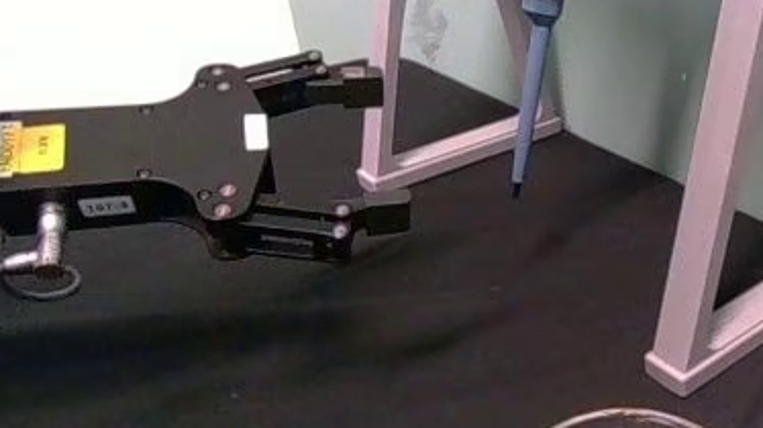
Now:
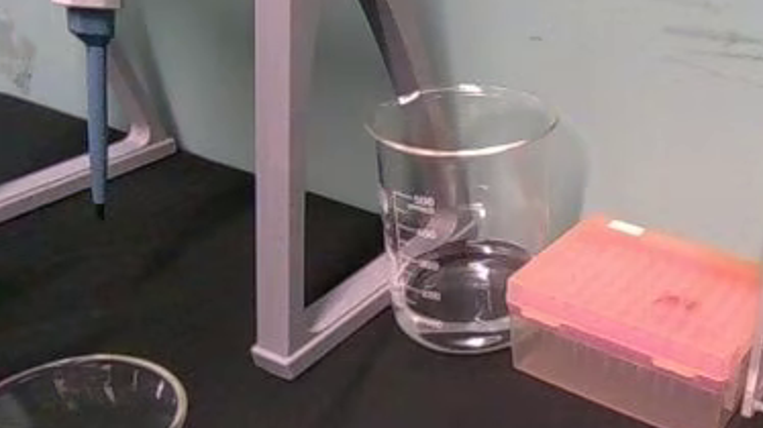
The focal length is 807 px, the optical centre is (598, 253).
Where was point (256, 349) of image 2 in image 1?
[650, 357]
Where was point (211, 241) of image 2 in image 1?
[596, 228]
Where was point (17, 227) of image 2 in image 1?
[425, 190]
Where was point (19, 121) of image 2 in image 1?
[425, 88]
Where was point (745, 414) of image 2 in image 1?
out of view
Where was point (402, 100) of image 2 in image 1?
out of view
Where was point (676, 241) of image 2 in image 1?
out of view
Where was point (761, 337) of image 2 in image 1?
out of view
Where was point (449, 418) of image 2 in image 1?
out of view
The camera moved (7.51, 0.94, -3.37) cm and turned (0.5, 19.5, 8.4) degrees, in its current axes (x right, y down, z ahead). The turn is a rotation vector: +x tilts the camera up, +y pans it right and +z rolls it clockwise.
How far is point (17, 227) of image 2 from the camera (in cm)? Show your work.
Same point in image 1: (425, 190)
Lens distortion: too large to triangulate
Depth by eye: about 51.5 cm
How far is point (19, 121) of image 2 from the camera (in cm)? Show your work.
Same point in image 1: (425, 88)
Lens distortion: too large to triangulate
Depth by eye: about 66.7 cm
